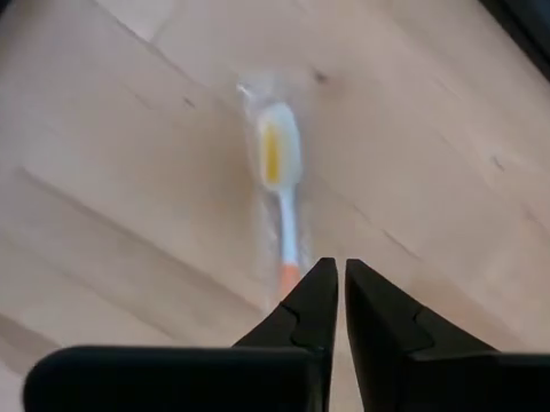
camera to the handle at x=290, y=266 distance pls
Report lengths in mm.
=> around 163mm
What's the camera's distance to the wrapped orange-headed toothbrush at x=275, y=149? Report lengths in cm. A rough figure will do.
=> around 15cm
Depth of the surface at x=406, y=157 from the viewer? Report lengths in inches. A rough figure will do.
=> around 6in
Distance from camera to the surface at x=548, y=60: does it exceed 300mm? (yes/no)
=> no
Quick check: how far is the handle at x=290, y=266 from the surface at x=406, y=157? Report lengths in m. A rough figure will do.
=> around 0.07m
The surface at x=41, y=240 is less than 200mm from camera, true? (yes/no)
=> yes
